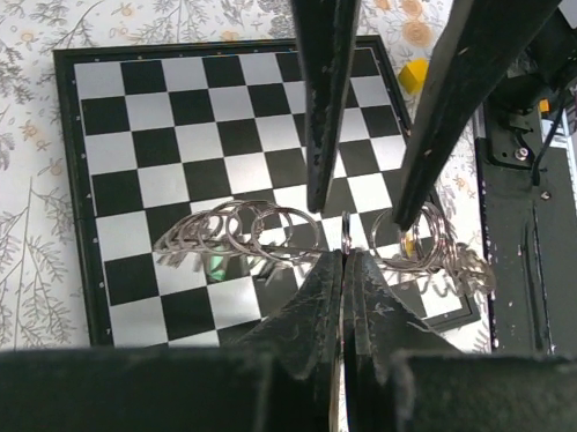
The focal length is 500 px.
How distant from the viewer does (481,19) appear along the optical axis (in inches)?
3.84

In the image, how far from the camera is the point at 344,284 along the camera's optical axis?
11.3 centimetres

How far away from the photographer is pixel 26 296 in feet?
1.326

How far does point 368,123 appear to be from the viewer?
48.9 cm

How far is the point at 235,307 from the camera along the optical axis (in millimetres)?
406

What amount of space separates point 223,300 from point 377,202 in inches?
6.49

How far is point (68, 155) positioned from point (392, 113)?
29.6cm

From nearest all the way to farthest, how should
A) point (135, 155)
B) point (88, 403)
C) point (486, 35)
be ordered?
point (88, 403) → point (486, 35) → point (135, 155)

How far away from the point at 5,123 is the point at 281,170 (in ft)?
0.761

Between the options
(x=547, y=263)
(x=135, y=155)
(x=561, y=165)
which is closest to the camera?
(x=135, y=155)

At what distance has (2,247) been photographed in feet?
1.355

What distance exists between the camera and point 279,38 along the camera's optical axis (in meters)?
0.501

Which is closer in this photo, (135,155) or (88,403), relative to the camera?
(88,403)

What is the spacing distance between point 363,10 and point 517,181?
26.4 cm

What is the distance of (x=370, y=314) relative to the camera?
0.092 m

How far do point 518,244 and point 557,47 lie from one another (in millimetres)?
199

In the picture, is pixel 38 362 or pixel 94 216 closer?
pixel 38 362

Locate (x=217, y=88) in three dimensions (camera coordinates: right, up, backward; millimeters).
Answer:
(-63, 118, -470)

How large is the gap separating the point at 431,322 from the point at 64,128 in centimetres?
35.0

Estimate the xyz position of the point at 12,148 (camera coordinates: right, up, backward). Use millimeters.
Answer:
(-225, 56, -440)

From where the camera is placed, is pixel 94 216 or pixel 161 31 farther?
pixel 161 31

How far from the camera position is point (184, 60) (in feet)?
1.555

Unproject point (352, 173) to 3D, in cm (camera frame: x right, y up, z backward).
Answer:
(6.1, 4.0, -46.5)
